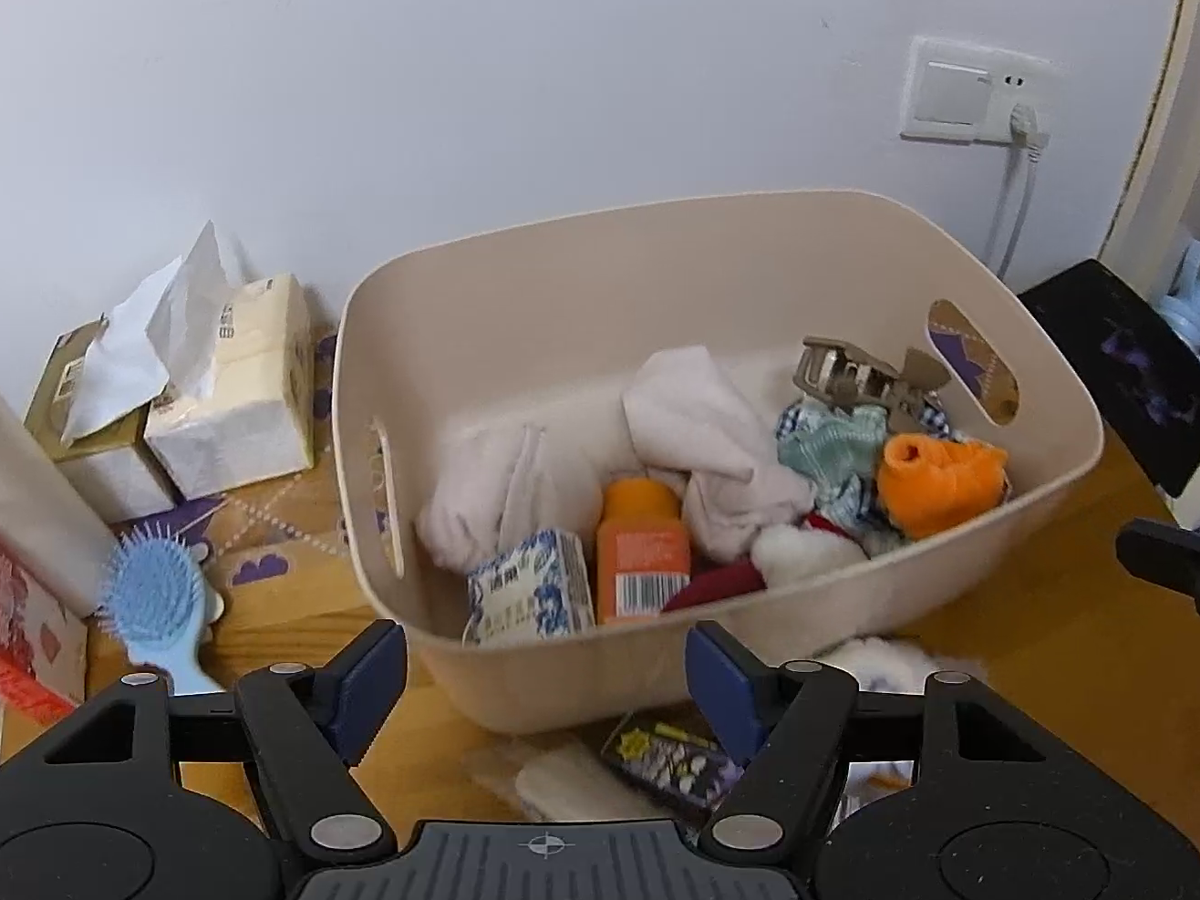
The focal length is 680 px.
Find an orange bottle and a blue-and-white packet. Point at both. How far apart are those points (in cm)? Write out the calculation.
Orange bottle: pixel (642, 548), depth ≈ 26.2 cm
Blue-and-white packet: pixel (532, 591), depth ≈ 25.3 cm
Difference in the image plane ≈ 4.5 cm
Depth difference = 26.2 − 25.3 = 0.9 cm
Straight-line distance = √(difference in the image plane² + depth difference²) = √(4.5² + 0.9²) = 4.6 cm
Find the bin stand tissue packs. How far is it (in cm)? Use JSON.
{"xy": [232, 384], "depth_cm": 32.9}
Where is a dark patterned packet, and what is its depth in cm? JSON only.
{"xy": [669, 764], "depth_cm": 23.0}
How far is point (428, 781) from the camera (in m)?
0.26
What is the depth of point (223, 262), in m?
0.39
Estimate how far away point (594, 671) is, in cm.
20.0
